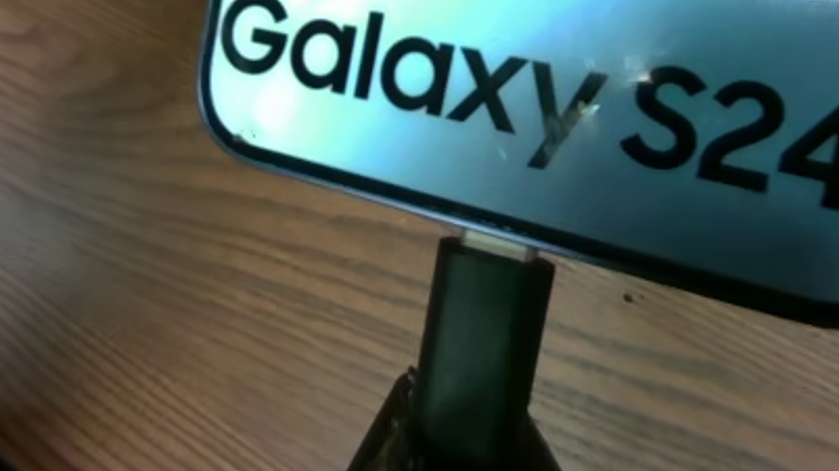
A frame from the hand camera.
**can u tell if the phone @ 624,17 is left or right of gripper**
right

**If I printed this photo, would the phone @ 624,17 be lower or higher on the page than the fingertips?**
higher

